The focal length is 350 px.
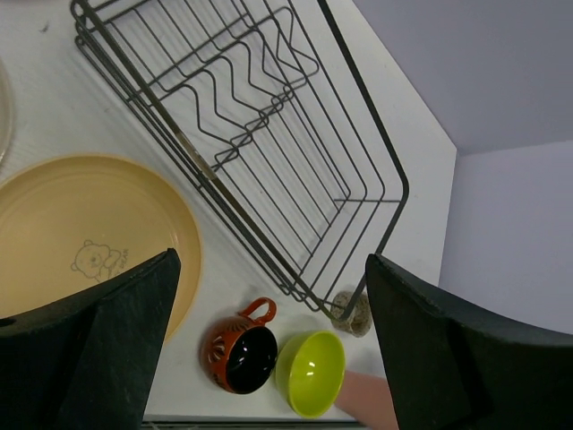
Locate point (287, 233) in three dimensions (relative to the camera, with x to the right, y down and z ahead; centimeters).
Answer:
(0.4, 2.3, 50.4)

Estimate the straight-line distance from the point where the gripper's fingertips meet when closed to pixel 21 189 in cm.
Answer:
24.5

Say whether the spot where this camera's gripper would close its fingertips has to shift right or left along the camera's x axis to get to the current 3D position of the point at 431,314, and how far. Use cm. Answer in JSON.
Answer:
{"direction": "right", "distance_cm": 4.1}

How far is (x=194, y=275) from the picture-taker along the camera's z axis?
378 millimetres

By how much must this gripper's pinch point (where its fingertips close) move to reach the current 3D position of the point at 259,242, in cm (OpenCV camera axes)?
(-2.9, 1.6, 31.9)

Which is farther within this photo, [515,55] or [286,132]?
[515,55]

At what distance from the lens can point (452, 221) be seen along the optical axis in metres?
0.949

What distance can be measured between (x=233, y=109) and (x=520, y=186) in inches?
30.57

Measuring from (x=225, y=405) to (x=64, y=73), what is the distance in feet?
1.310

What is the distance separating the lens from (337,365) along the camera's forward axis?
49.8 cm

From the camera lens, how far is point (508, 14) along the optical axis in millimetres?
569

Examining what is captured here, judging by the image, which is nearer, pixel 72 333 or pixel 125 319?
pixel 72 333

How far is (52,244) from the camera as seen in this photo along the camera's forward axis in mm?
301

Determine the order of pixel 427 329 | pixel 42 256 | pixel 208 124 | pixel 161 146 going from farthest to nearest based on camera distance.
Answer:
pixel 208 124, pixel 161 146, pixel 42 256, pixel 427 329

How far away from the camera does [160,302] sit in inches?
5.07

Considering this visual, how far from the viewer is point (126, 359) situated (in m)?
0.102

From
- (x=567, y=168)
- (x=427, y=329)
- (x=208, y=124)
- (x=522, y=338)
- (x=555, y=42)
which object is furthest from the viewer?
(x=567, y=168)

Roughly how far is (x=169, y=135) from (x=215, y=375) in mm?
255

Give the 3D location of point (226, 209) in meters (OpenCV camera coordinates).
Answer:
(-0.066, -0.009, 0.390)

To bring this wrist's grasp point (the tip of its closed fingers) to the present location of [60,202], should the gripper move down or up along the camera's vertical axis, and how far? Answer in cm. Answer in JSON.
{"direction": "up", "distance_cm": 3.0}

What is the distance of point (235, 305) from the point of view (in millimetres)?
441

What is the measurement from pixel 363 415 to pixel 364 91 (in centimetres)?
46.9

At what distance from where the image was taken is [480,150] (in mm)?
948

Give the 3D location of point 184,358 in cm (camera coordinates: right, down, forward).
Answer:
(-11.3, 15.9, 39.1)

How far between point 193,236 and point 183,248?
0.056 ft

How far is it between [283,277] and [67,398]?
0.418 meters
